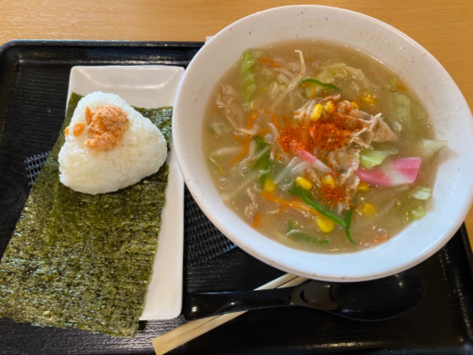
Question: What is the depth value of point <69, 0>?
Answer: 428 mm

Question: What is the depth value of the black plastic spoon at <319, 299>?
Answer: 288 mm

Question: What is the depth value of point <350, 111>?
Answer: 307 mm

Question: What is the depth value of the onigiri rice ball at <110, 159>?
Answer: 344 mm

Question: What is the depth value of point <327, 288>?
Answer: 289 mm

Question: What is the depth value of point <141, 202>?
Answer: 350 mm

